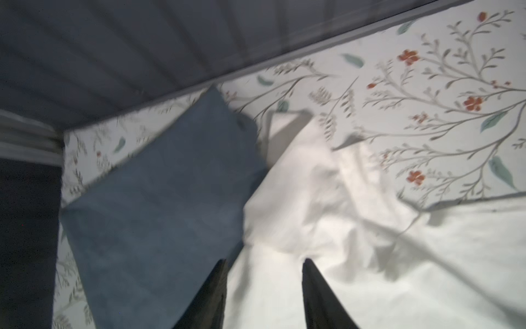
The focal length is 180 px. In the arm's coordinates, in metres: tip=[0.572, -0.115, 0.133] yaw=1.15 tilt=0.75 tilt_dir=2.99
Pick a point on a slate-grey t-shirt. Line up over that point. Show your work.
Slate-grey t-shirt: pixel (159, 199)
Spot straight below the gripper: (281, 246)
Gap right in the image ≈ -0.137 m
Gap up in the image ≈ 0.043 m
Image right, in the arm's axes = (cos(yaw), sin(yaw)) = (cos(1.15), sin(1.15)) = (0.408, 0.913)
Image up, in the arm's axes = (-sin(yaw), cos(yaw)) = (-0.913, 0.408)
Move = gap right × image right + gap up × image up = -0.137 × (0.408, 0.913) + 0.043 × (-0.913, 0.408) = (-0.095, -0.108) m
Goal = tip + move = (0.572, -0.115) + (-0.095, -0.108) = (0.477, -0.223) m
Distance to move = √((-0.095)² + (-0.108)²) = 0.144 m
Lined up already (within 0.02 m)? 0.144 ≥ 0.02, so no
